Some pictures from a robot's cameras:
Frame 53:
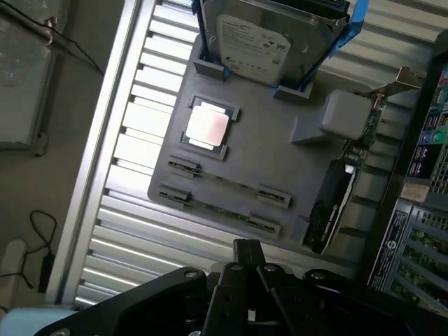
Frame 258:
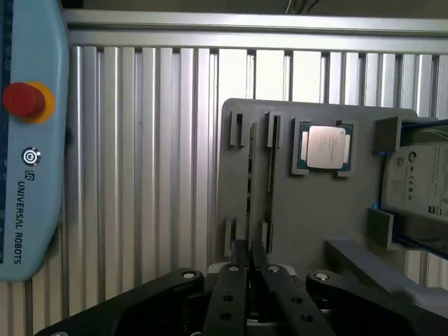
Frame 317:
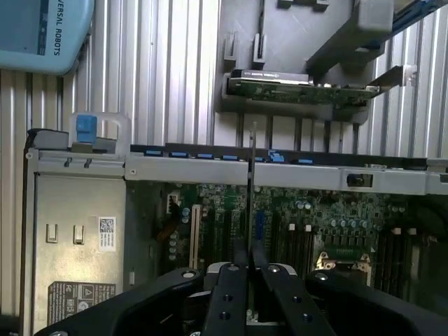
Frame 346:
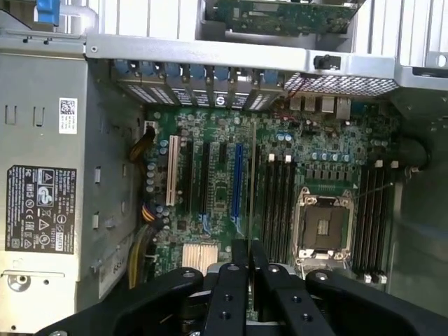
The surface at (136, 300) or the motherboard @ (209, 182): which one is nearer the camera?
the surface at (136, 300)

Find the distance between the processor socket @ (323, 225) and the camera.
14.1 inches

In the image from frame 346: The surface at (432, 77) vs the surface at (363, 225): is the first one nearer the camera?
yes

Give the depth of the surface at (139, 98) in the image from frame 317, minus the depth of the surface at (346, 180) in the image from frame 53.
4.4 inches

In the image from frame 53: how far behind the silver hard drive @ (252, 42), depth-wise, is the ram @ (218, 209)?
4.1 inches

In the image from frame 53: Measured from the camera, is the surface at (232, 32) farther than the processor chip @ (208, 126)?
no

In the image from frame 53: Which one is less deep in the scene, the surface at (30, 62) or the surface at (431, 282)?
the surface at (431, 282)

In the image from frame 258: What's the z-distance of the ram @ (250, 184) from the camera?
11.3 inches

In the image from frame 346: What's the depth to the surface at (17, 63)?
7.7 inches

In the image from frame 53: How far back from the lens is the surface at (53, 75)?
48.3 inches

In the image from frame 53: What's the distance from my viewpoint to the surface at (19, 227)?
50.5 inches

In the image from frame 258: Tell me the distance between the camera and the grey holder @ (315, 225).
11.5 inches

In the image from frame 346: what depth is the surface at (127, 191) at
12.3 inches

